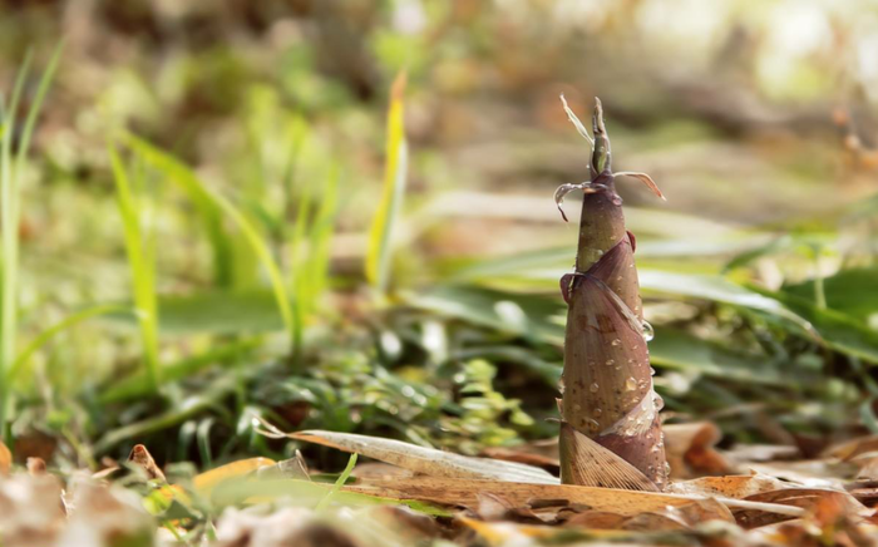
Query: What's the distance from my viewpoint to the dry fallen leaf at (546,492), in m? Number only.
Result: 0.436
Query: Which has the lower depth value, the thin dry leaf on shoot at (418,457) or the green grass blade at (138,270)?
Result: thin dry leaf on shoot
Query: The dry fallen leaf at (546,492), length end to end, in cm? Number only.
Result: 17.4
